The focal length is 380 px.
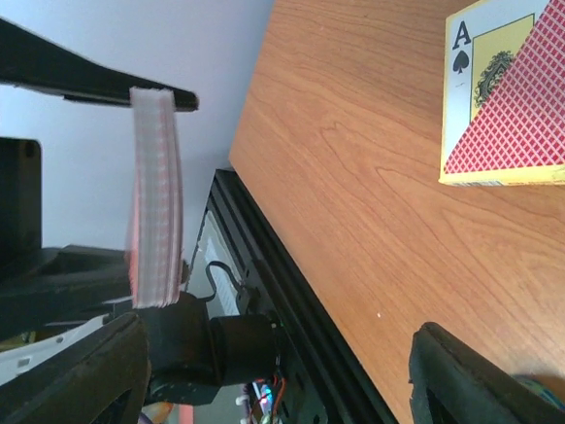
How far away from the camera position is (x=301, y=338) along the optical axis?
342mm

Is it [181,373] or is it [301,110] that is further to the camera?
[301,110]

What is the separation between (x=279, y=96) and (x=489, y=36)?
262 millimetres

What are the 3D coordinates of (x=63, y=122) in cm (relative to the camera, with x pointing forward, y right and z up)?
(47.4, -27.8, 11.4)

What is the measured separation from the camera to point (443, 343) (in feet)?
0.254

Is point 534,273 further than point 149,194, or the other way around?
point 534,273

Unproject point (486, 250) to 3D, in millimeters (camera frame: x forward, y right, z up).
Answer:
(197, 106, -20)

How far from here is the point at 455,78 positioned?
0.645 feet

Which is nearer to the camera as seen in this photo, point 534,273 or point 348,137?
point 534,273

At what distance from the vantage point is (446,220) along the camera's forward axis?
0.221 metres

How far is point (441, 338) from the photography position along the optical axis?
0.079 metres

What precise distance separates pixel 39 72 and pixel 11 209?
0.216ft

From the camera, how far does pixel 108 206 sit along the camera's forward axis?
56.2 cm

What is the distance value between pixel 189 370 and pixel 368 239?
170mm

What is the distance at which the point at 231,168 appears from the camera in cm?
60.3

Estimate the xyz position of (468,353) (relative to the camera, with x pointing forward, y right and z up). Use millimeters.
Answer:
(73, 36, -27)

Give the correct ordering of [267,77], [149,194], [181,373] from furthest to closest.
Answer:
[267,77] → [181,373] → [149,194]

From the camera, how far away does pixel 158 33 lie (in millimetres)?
461

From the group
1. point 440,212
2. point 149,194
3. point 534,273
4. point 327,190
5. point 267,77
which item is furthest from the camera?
point 267,77

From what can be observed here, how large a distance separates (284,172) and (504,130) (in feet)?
0.793

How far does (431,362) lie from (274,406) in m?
0.317

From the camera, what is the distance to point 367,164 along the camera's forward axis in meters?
0.283

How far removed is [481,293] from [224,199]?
40.4cm
